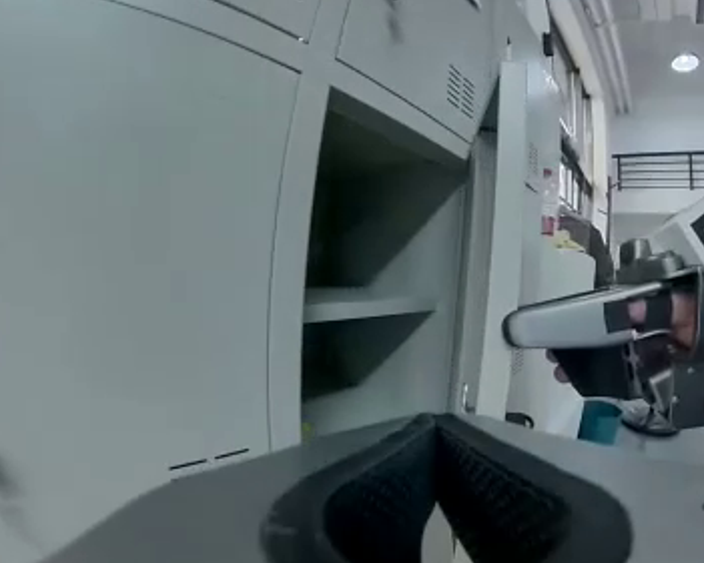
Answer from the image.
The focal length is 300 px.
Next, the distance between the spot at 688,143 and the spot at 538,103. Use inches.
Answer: Approximately 261.1 inches.
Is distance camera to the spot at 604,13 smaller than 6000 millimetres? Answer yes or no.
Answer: Yes.
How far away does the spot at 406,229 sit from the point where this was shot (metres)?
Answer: Approximately 0.534 metres.
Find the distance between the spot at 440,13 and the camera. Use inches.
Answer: Approximately 12.9 inches.
